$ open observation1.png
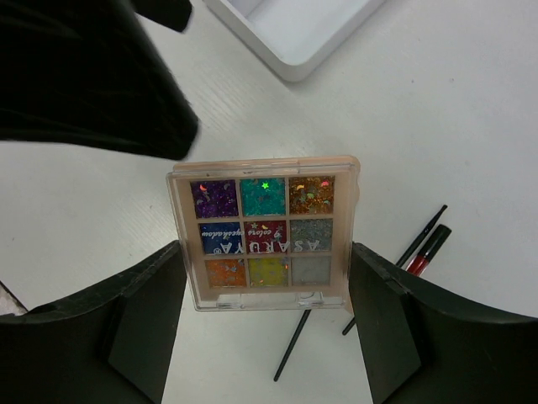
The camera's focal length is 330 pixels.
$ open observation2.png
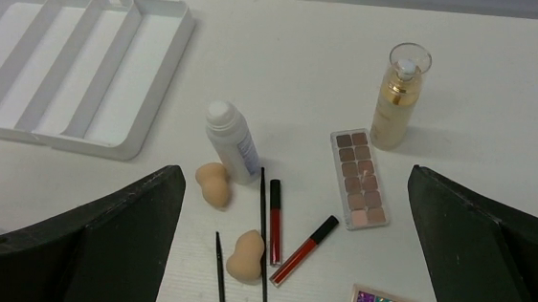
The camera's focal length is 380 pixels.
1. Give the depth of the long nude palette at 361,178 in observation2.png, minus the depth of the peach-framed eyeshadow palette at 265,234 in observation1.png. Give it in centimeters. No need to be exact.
34
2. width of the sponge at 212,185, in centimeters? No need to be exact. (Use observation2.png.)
4
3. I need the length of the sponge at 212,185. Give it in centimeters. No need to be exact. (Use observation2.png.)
6
